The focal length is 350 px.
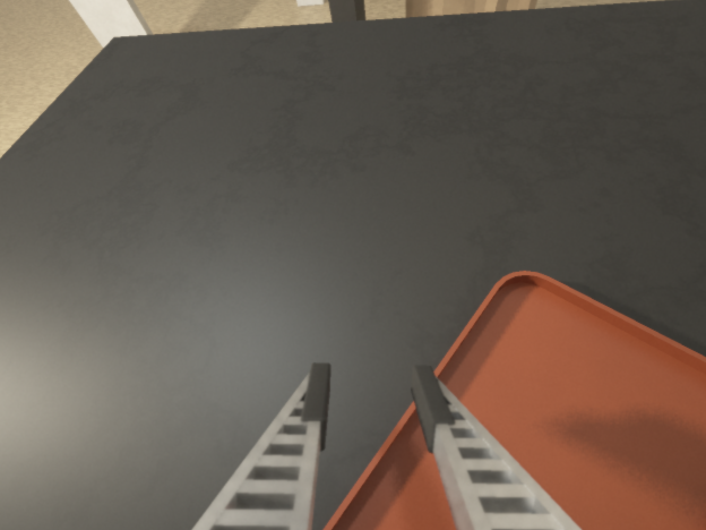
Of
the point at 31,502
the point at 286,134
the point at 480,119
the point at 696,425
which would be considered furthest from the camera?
the point at 286,134

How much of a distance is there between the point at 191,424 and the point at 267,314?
64mm

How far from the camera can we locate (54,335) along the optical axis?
0.679ft

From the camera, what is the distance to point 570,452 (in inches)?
5.50

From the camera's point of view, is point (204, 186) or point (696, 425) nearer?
point (696, 425)

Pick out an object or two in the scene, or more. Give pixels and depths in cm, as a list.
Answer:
- tray [562, 420]: 14.6 cm

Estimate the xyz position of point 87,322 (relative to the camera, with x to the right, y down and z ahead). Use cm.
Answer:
(-15.9, 3.4, 20.9)

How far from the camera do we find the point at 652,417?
0.466ft

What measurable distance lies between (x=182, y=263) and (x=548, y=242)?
8.64 inches

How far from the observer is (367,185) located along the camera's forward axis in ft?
0.77

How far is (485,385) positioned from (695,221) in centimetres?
15.1

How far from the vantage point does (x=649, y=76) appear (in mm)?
251

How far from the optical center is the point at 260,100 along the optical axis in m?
0.30

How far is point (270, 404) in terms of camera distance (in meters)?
0.17

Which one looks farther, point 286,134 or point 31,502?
point 286,134

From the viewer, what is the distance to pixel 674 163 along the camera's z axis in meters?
0.21

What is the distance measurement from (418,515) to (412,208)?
158 millimetres

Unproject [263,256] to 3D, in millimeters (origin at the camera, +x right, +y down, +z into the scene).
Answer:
(-56, -5, 216)
